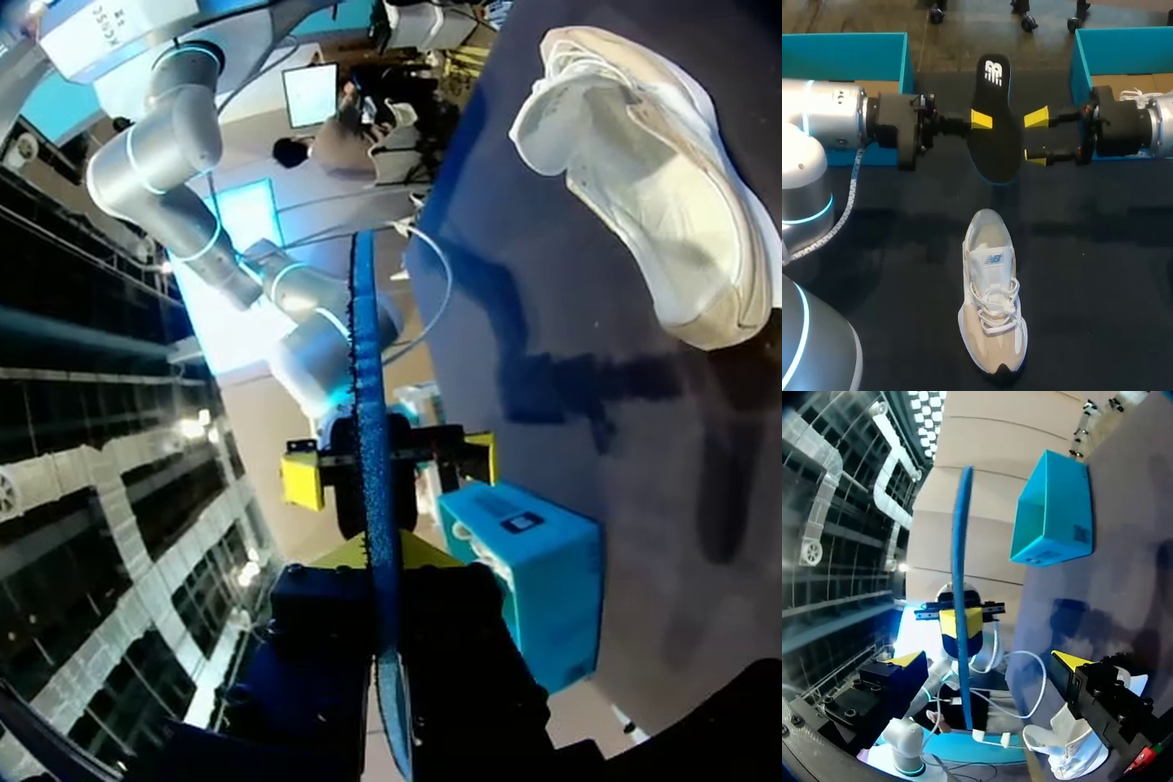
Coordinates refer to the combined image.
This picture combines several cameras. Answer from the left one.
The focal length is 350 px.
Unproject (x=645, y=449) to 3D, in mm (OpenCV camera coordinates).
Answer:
(259, 57, 276)

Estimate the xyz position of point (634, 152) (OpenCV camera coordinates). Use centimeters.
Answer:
(17.9, -17.8, 15.9)

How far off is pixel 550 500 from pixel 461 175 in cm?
56.7

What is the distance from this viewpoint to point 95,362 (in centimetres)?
355.0

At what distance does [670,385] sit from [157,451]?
6.030 meters

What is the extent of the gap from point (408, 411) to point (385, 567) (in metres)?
1.740

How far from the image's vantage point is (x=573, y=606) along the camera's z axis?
1.144 feet

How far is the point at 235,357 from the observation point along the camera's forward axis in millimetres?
1953

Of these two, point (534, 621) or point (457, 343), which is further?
point (457, 343)

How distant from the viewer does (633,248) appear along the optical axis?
0.159 meters

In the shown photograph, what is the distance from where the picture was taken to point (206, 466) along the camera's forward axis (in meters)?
5.800

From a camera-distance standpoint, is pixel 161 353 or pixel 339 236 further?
pixel 161 353

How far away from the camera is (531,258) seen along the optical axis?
40.5 centimetres

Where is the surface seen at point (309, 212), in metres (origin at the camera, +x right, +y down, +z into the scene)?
(-0.484, -1.080, 1.845)

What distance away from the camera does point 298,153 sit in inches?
67.30

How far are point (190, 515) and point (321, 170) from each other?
18.513 ft

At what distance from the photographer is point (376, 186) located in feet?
6.177

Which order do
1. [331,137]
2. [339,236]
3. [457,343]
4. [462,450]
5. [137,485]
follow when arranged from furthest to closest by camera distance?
1. [137,485]
2. [339,236]
3. [331,137]
4. [457,343]
5. [462,450]

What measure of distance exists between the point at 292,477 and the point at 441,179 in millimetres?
647

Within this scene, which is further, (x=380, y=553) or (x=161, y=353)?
(x=161, y=353)

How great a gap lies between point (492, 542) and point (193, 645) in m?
6.039

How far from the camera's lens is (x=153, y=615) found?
3.236 m

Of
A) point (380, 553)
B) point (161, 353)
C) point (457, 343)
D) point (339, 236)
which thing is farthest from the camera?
point (161, 353)
